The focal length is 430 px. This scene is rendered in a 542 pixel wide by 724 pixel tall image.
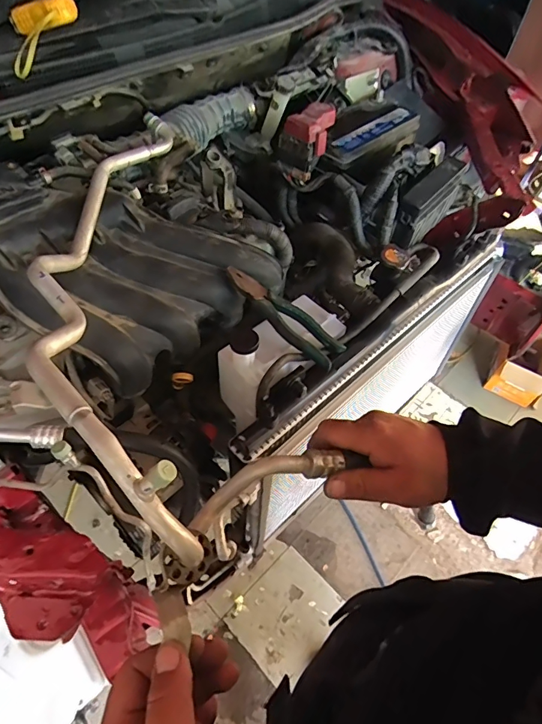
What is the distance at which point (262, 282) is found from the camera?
65.5cm

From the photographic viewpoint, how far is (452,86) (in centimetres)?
100.5

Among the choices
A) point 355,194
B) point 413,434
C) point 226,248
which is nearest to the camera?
point 413,434

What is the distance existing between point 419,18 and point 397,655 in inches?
50.01

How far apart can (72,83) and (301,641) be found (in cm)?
141.3

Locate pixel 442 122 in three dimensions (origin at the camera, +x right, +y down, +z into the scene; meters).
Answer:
(0.396, -0.555, 1.007)

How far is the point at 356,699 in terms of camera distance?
28.0 cm

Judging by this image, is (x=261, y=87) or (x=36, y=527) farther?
(x=261, y=87)

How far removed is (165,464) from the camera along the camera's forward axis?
29.0cm

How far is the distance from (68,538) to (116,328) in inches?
9.75

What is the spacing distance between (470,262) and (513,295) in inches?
9.90

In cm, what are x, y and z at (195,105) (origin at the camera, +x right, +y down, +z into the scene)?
(-13.5, -46.0, 78.2)

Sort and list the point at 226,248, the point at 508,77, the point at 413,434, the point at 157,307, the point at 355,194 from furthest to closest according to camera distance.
the point at 508,77 > the point at 355,194 > the point at 226,248 > the point at 157,307 > the point at 413,434

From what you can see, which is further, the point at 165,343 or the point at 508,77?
the point at 508,77

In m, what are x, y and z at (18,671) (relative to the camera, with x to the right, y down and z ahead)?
(-0.328, 0.402, 0.565)

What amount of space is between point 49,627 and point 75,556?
0.065m

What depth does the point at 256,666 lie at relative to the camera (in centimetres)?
122.1

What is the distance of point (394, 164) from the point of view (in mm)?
716

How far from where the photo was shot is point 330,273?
2.321 feet

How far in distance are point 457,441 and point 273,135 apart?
0.708m

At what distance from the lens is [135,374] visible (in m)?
0.561

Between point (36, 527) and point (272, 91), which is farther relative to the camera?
point (272, 91)

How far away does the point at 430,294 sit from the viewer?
2.256ft
